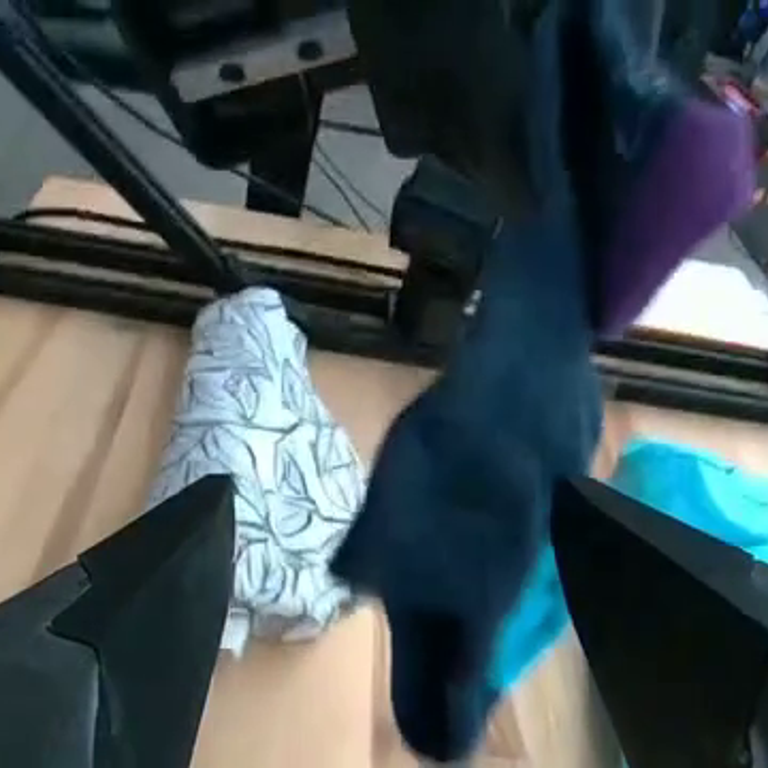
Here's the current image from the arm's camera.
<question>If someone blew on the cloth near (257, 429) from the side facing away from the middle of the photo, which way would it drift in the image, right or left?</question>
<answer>Right</answer>
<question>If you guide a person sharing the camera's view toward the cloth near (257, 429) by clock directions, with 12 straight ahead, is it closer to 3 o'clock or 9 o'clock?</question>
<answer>9 o'clock</answer>
